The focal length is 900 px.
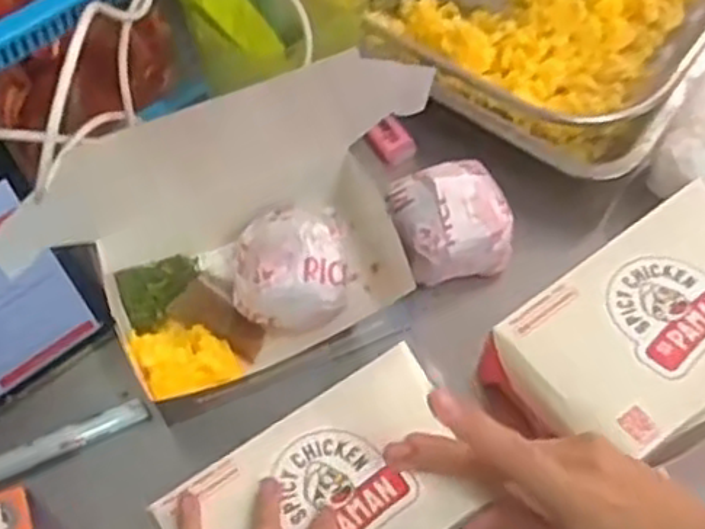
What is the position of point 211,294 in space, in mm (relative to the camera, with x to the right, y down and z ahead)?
(-95, 20, 599)

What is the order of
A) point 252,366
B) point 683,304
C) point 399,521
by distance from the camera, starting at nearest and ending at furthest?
point 399,521 < point 683,304 < point 252,366

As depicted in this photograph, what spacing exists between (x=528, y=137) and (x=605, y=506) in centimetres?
29.3

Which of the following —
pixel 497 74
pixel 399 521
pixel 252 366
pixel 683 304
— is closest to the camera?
pixel 399 521

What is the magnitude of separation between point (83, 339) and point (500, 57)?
14.57 inches

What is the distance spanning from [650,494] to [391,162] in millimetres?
316

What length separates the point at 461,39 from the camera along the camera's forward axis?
671mm

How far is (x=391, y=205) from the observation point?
0.589m

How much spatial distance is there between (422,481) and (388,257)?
0.185 m

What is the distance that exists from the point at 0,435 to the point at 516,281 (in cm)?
35.8

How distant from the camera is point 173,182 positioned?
0.591 m

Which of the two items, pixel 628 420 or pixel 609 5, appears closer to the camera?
pixel 628 420

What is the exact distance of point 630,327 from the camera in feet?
1.699

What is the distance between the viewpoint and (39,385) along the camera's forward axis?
57.7cm

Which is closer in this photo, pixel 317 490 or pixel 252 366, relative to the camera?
pixel 317 490

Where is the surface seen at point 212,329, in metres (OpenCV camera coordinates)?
(-0.092, 0.043, 0.588)

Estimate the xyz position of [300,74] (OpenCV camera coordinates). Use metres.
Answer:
(-0.033, -0.121, 0.571)

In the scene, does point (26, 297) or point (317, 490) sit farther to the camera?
point (26, 297)

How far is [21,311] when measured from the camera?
0.557 meters

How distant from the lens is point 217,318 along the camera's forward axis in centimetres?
59.2

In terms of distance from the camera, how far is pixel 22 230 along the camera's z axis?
0.521 meters

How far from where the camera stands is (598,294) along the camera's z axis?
1.747 ft

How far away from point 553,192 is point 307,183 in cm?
17.6
